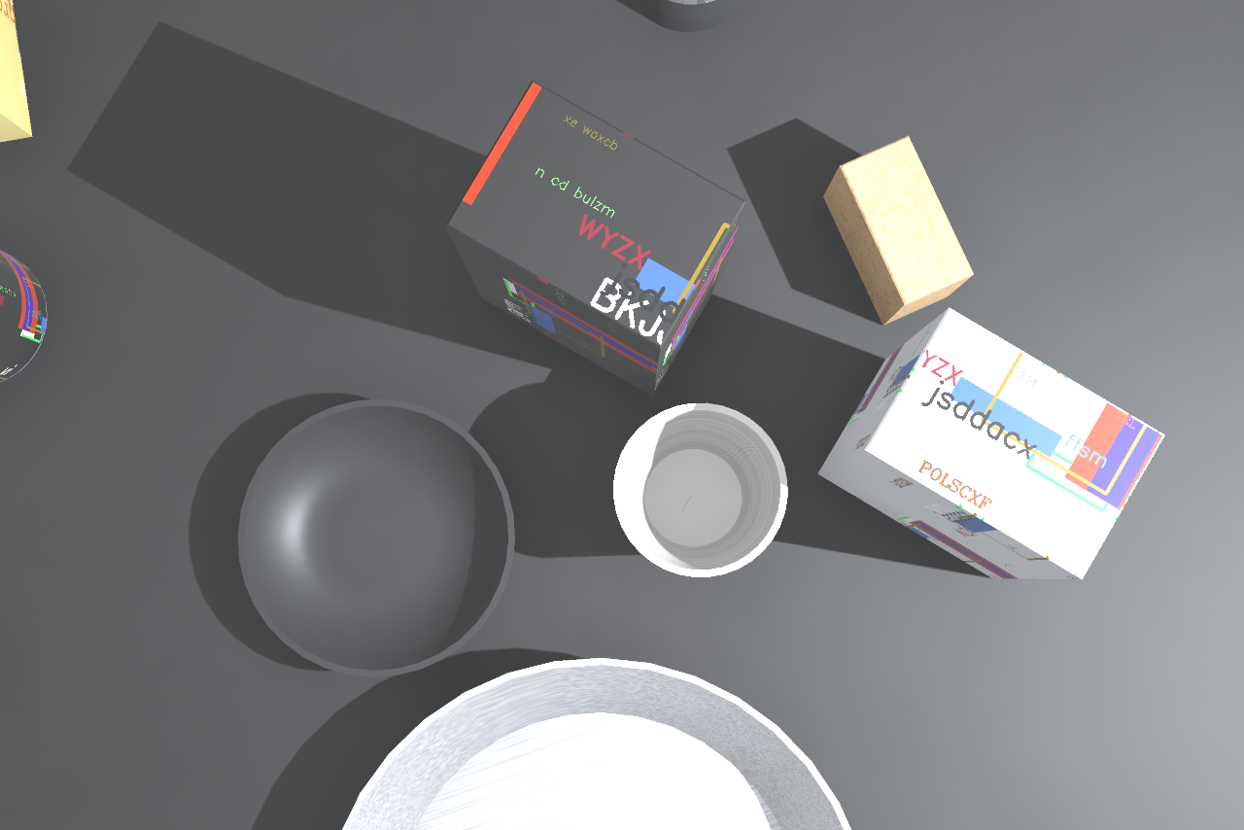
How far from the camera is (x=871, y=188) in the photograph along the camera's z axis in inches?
29.10

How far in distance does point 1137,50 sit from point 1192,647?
28.5 cm

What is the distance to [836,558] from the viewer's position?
0.786 m

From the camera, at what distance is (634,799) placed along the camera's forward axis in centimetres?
77.1

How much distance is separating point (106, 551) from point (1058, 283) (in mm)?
465

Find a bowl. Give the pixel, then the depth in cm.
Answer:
[376,537], 78.3 cm

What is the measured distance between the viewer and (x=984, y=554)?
720 millimetres

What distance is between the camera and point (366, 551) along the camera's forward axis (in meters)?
0.782

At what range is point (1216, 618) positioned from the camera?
2.569 feet

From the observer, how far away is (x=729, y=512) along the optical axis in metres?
0.784

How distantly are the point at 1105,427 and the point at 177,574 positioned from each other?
423mm

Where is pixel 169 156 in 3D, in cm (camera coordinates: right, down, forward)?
(-21.6, -12.3, 80.4)

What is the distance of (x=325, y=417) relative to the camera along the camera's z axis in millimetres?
765

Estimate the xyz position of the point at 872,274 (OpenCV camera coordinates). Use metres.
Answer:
(0.115, -0.064, 0.771)

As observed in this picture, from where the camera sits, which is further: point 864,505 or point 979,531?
point 864,505

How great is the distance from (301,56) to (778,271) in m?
0.251

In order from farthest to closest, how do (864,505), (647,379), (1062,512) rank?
(864,505) → (647,379) → (1062,512)
